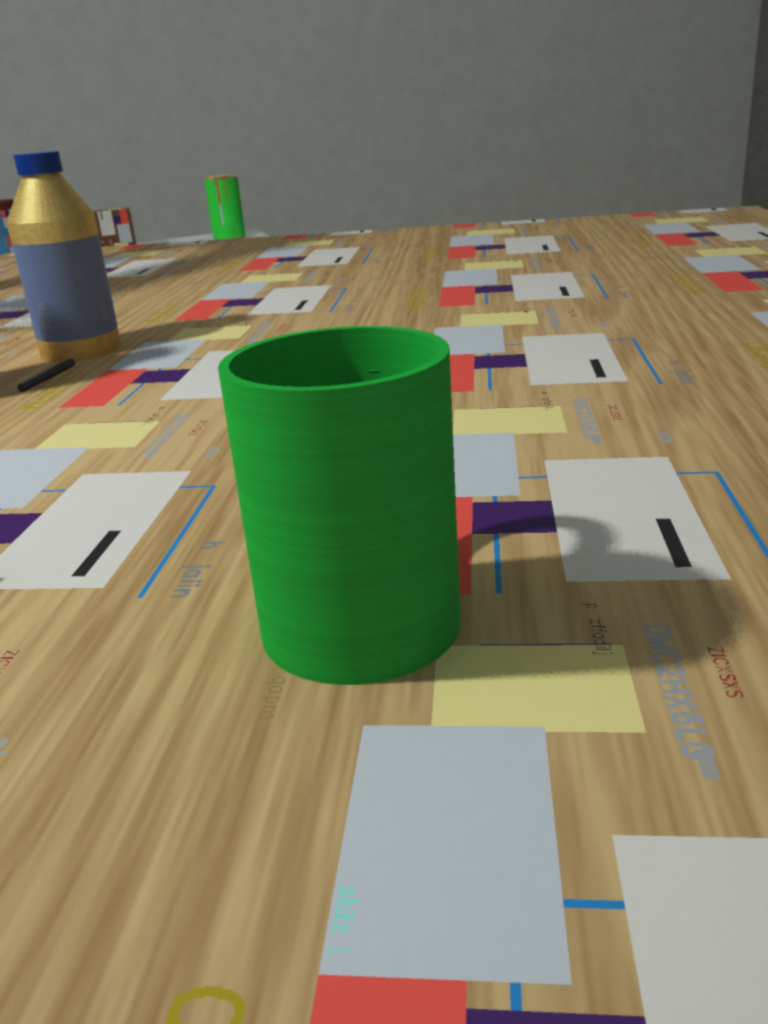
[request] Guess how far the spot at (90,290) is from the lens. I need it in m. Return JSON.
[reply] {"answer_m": 0.617}
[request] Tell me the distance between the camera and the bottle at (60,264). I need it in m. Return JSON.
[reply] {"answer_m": 0.600}
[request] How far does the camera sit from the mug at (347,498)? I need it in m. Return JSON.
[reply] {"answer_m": 0.229}
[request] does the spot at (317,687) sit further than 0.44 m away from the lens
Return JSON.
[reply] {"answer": false}
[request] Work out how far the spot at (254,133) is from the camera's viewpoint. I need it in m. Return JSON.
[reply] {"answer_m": 3.688}
